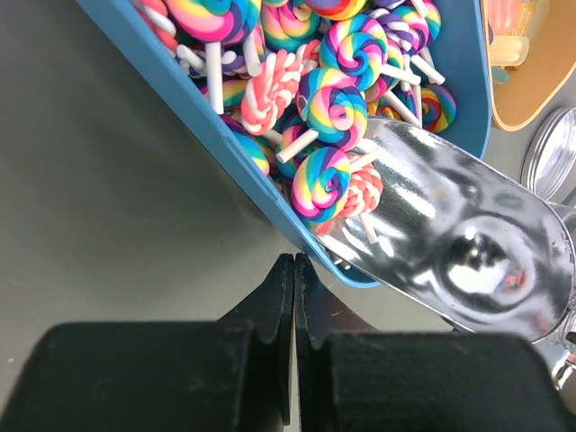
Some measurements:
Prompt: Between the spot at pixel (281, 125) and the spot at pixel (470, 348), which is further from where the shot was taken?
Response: spot at pixel (281, 125)

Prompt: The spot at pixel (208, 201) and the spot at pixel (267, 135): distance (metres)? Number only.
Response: 0.037

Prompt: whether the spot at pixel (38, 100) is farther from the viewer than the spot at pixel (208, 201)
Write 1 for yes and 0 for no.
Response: 0

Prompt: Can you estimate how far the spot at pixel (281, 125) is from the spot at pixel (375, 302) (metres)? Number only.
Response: 0.161

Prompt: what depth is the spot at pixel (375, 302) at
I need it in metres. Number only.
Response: 0.240

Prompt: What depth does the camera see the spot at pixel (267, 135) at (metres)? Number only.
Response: 0.119

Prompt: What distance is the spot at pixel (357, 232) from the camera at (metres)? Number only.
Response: 0.141

